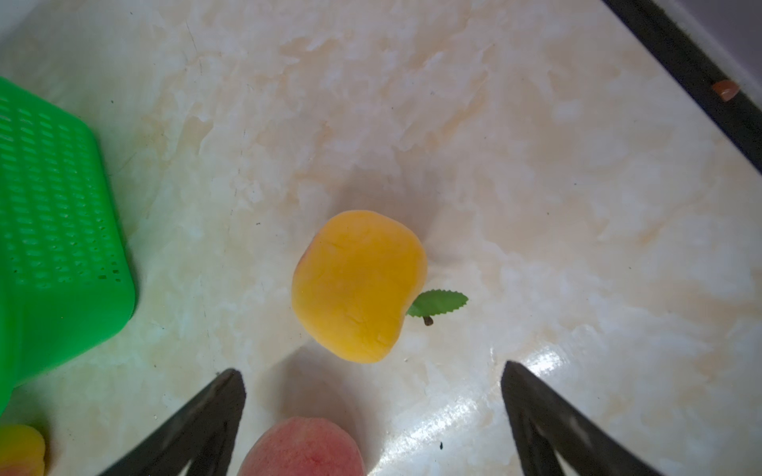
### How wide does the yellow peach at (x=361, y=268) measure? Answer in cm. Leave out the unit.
6.0

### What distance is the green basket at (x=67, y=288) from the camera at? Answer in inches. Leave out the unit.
7.1

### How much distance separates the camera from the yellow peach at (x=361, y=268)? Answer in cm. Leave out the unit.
12.7

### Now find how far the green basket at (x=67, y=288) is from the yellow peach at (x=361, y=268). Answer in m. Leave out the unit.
0.209

